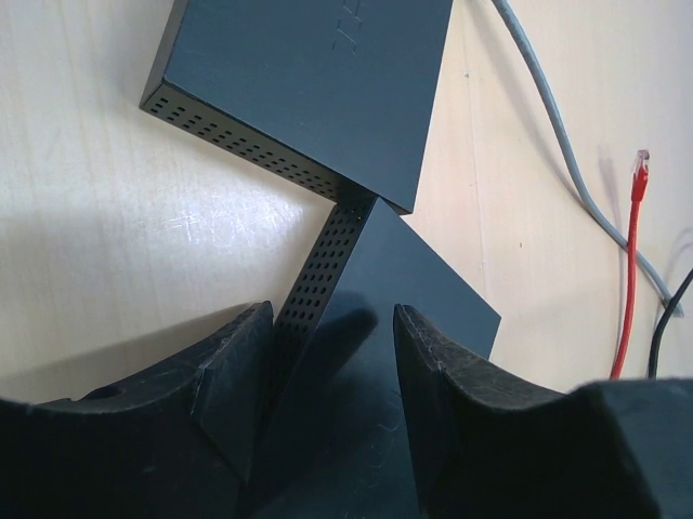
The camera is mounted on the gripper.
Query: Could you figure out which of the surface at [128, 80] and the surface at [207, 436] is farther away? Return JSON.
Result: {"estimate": "surface at [128, 80]"}
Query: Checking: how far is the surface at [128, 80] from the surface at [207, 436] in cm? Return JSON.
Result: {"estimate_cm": 10.3}
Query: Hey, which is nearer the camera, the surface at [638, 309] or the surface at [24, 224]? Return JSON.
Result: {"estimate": "surface at [24, 224]"}
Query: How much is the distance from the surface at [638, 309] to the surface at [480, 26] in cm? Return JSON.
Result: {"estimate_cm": 31.7}
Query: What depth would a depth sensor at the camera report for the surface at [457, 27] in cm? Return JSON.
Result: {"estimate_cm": 22.6}
